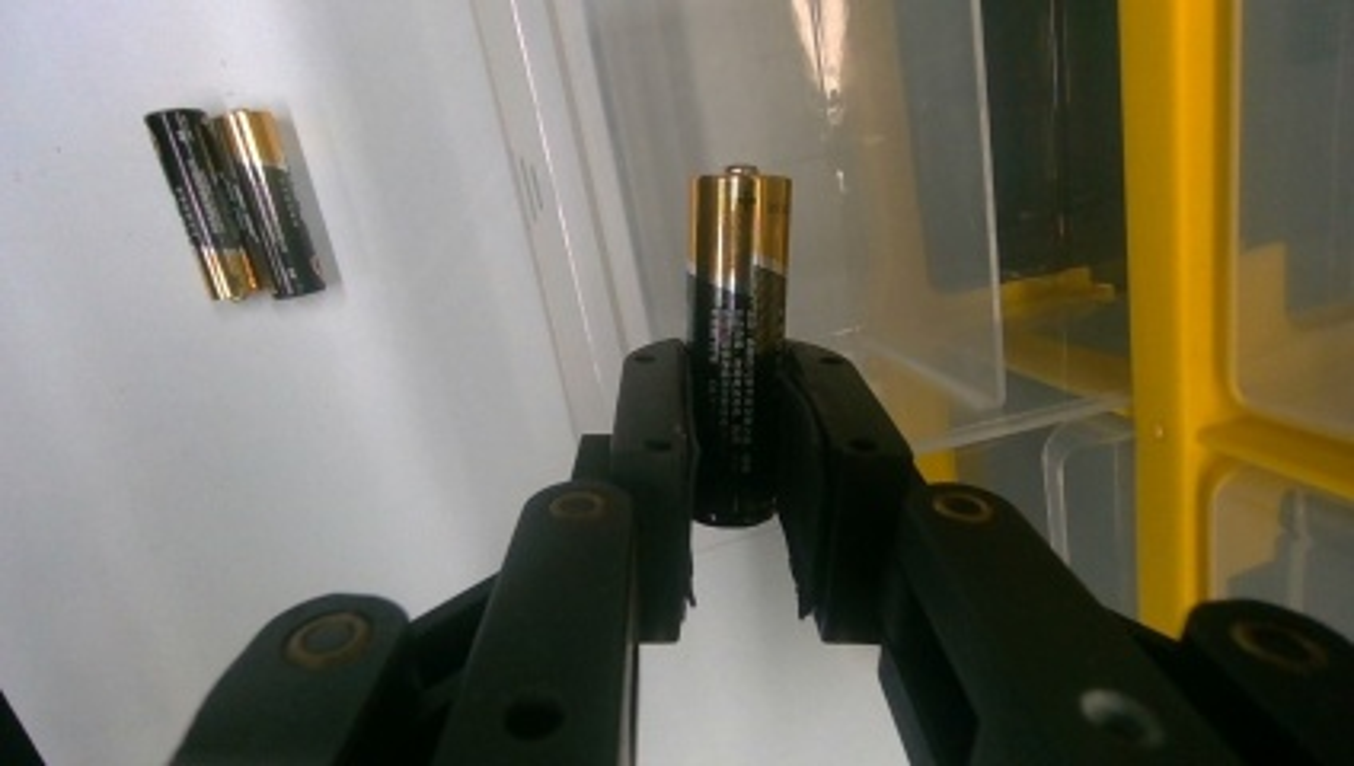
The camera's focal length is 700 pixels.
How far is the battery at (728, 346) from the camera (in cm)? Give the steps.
True span ~ 1.3 cm
Edges: (691, 346), (780, 346)
Span in pixels = 780 - 691 = 89 px
Depth = focal length * true span / span in pixels = 700 * 1.3 / 89 = 10.2 cm
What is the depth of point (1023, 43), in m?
0.194
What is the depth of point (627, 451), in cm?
7.8
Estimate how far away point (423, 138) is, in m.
0.196
